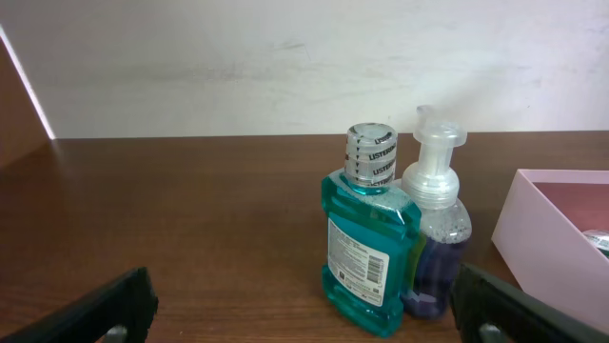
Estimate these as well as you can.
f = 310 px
A string stretched from the surface at (540, 248) to the surface at (495, 205) would measure 15.3 centimetres.
The picture puts the surface at (106, 49) at a depth of 56.8 centimetres.
From the lens, the surface at (41, 128) is about 63.4 centimetres away.
The z-distance from the camera to the surface at (495, 205) is 41.0 centimetres.
The distance from the camera to the surface at (104, 62) minus the distance to the surface at (387, 267) comes out to 36.7 centimetres.
The surface at (540, 248) appears at a camera distance of 26.6 centimetres.
